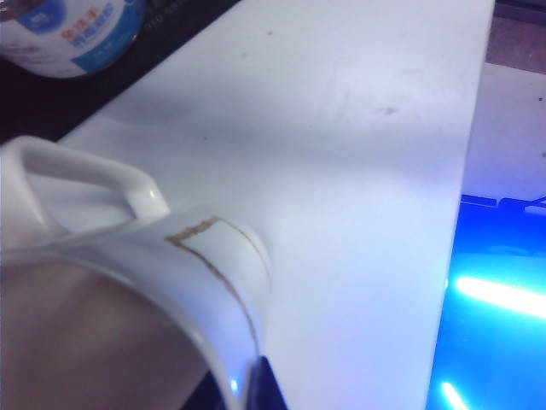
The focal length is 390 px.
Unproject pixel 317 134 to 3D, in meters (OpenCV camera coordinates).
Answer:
(0.020, -0.038, 0.208)

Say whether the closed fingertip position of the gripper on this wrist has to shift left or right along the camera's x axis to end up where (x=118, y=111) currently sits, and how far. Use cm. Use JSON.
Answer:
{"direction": "left", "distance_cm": 7.8}

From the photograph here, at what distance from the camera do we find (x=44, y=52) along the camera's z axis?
0.170 meters

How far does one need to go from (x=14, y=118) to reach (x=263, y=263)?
0.154m

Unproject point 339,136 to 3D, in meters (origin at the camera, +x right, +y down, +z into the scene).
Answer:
(0.032, -0.038, 0.208)

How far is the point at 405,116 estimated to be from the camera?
20.8 cm

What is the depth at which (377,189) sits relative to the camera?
207 millimetres

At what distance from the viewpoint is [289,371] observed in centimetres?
20.4

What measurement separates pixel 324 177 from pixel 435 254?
0.072 m

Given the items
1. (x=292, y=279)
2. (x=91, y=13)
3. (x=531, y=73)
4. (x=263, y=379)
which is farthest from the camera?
(x=531, y=73)

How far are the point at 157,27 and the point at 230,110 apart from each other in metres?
0.059

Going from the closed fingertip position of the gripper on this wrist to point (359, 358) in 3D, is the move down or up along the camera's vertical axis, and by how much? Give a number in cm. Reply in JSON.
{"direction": "down", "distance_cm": 4.2}

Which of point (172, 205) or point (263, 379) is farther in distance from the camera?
point (172, 205)

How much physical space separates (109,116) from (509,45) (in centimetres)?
107.3

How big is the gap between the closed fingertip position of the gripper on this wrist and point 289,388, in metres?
0.124

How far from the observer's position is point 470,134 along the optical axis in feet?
0.684

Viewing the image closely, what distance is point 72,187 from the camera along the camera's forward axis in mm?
207

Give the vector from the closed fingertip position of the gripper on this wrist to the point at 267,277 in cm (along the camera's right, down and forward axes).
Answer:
(0.2, 0.0, 11.0)

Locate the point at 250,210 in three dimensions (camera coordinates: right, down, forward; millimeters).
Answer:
(-16, 2, 207)

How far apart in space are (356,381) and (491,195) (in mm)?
897

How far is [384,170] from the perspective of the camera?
0.207m

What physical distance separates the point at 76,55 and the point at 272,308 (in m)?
0.155

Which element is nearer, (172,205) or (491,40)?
(172,205)

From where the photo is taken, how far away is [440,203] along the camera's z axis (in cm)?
20.7

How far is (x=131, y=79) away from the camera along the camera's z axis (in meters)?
0.207

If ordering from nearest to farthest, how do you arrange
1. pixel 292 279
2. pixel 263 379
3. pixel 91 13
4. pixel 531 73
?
pixel 263 379
pixel 91 13
pixel 292 279
pixel 531 73

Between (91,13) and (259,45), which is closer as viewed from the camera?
(91,13)
